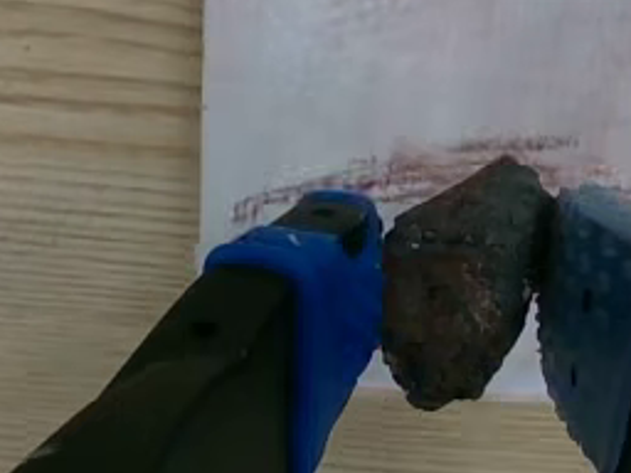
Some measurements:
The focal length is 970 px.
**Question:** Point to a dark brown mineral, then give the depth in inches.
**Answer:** (464, 287), 5.3 inches

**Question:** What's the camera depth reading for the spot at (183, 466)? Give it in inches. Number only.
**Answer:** 3.5

